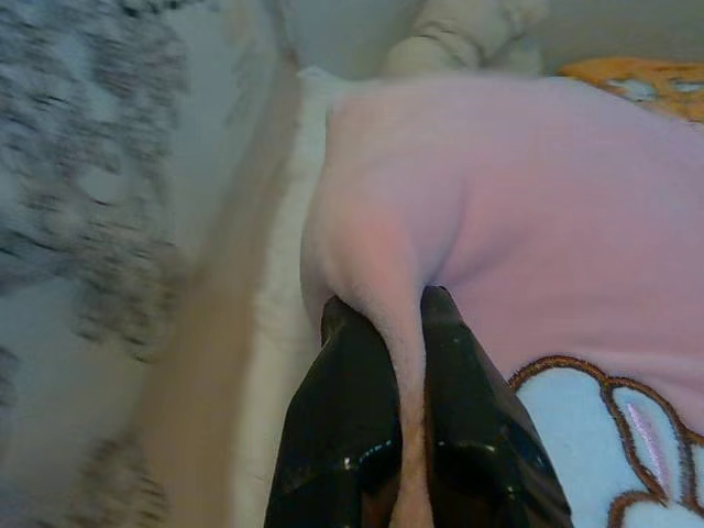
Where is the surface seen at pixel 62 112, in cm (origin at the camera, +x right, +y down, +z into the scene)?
(-16.3, -8.5, 24.8)

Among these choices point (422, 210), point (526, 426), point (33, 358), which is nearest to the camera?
point (526, 426)

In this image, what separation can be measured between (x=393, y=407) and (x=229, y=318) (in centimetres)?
38.7

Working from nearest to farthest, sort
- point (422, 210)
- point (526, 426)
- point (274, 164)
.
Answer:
point (526, 426) < point (422, 210) < point (274, 164)

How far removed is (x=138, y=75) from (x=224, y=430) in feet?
0.912

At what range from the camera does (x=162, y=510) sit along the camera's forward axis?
0.896 ft

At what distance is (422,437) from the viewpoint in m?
0.063

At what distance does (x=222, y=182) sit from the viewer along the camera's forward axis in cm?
50.5

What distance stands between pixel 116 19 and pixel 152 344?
23.5cm

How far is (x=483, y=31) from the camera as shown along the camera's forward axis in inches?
39.30

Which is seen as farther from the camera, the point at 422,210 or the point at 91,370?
the point at 91,370

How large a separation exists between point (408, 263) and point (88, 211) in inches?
9.52

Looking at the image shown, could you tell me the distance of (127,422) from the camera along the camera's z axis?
10.70 inches

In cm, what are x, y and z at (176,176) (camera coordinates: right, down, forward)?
(-15.3, -7.6, 38.2)

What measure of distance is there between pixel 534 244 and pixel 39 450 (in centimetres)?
22.9

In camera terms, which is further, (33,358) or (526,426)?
(33,358)

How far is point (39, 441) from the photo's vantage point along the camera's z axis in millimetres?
205

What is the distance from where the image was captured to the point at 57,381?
21.9cm

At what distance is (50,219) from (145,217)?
3.80 inches

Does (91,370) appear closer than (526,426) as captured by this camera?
No

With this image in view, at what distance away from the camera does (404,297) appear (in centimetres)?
7.2

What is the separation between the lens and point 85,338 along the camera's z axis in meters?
0.242

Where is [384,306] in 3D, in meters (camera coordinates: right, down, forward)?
(0.005, 0.006, 0.071)
